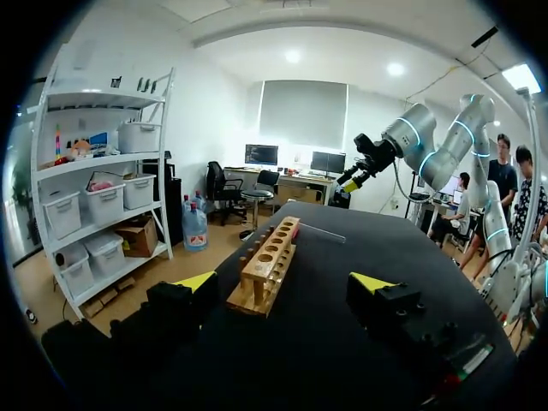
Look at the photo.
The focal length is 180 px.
**Let me know the depth of the spot at pixel column 416, row 121. Reply in plain English.**
Around 35.4 centimeters.

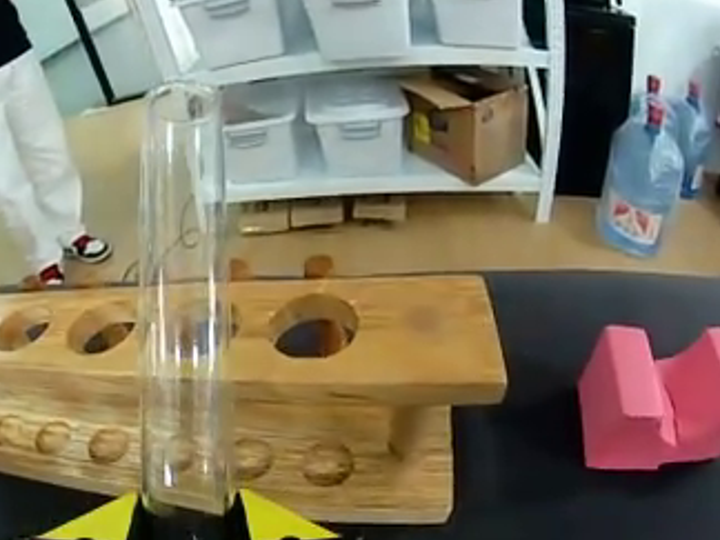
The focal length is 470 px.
**Let me know the depth of the tube at pixel column 183, row 254. Reply in plain English.**
Around 10.4 centimeters.

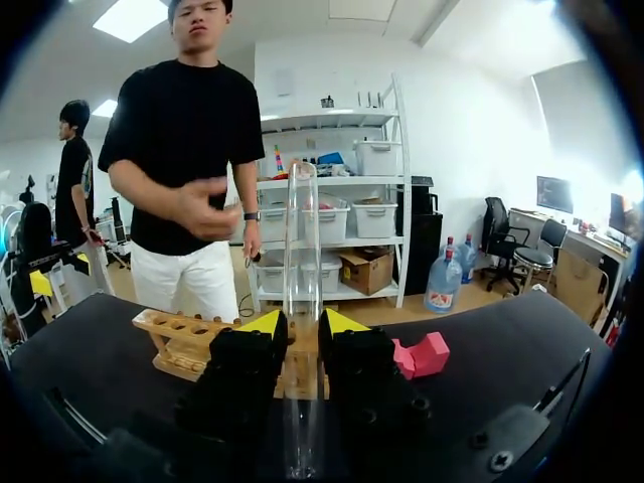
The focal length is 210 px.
**Let me know the depth of the spot at pixel column 395, row 281. Reply in plain English.**
Around 166.2 centimeters.

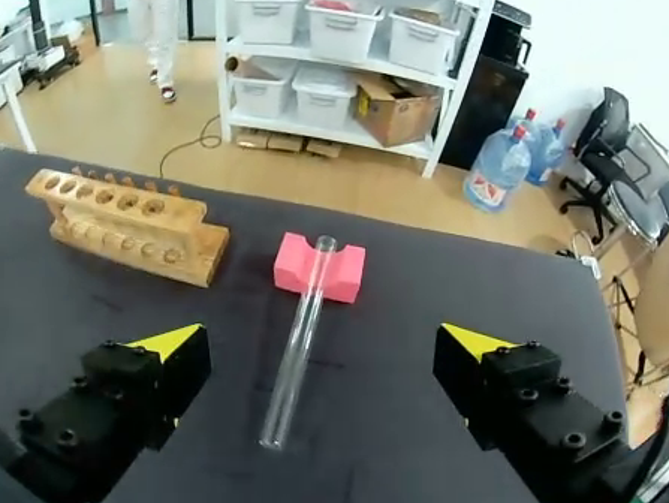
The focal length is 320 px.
**Let me know the depth of the spot at pixel column 544, row 17. Reply in plain English.**
Around 110.3 centimeters.

